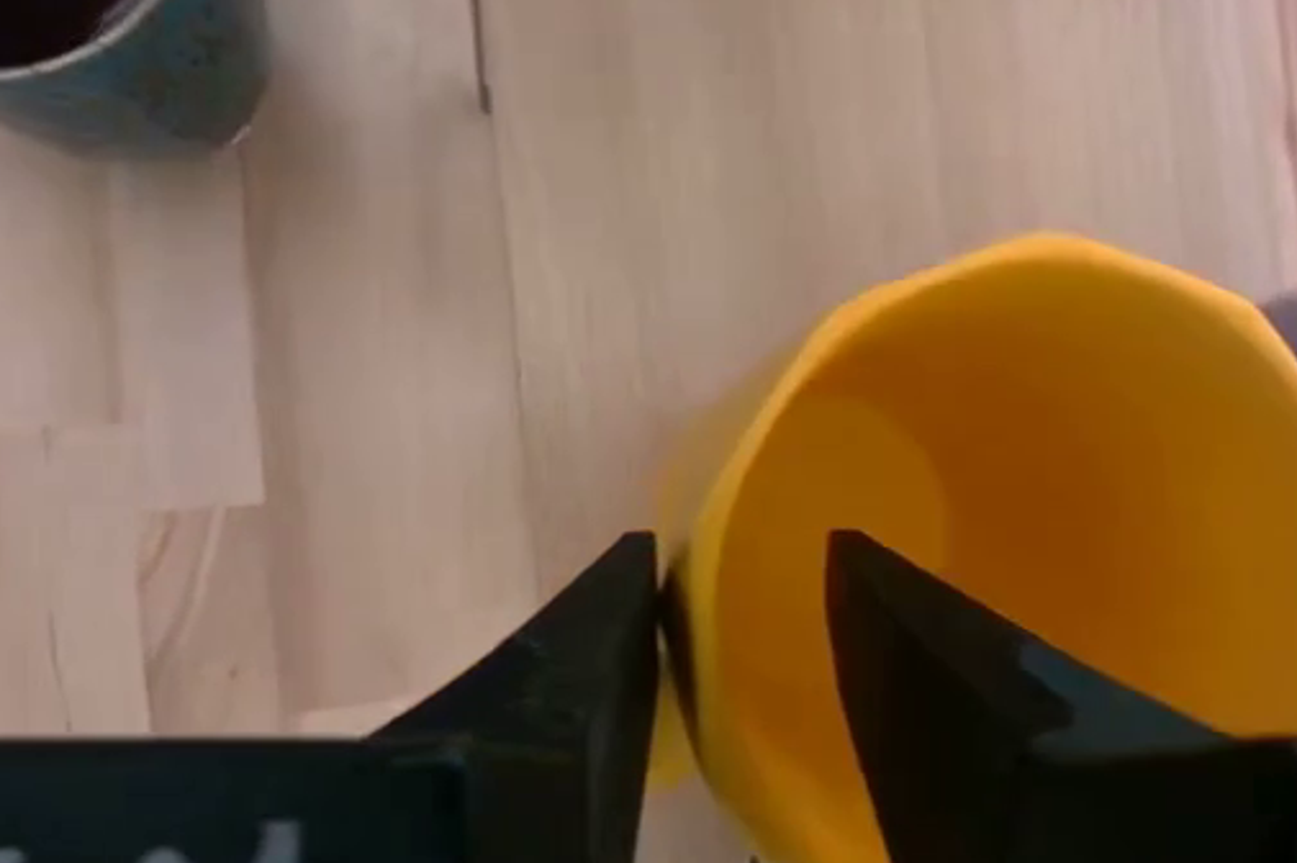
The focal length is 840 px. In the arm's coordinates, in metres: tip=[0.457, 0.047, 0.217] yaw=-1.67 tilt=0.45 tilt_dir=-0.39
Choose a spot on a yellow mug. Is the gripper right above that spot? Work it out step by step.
Yellow mug: pixel (1064, 543)
Spot straight below the gripper: (619, 504)
Error right in the picture ≈ 0.062 m
Error up in the picture ≈ -0.001 m
Picture right, in the arm's axes = (cos(yaw), sin(yaw)) = (cos(-1.67), sin(-1.67)) = (-0.099, -0.995)
Picture up, in the arm's axes = (-sin(yaw), cos(yaw)) = (0.995, -0.099)
Move = error right × picture right + error up × picture up = 0.062 × (-0.099, -0.995) + (-0.001) × (0.995, -0.099) = (-0.007, -0.062) m
Goal = tip + move = (0.457, 0.047) + (-0.007, -0.062) = (0.450, -0.015) m
Distance to move = √((-0.007)² + (-0.062)²) = 0.062 m
Lined up (within 0.02 m)? 0.062 ≥ 0.02, so no
